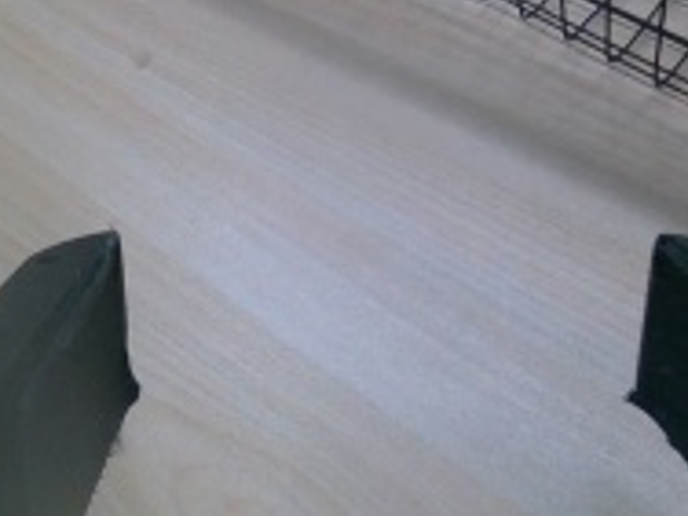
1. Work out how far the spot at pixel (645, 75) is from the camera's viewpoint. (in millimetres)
187
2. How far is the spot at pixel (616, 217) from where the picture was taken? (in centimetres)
17.2
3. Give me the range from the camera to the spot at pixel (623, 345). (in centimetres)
15.9
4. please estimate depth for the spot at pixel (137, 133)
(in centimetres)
22.1
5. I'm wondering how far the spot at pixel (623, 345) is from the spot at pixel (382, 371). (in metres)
0.048
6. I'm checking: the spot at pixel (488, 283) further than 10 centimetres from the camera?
Yes
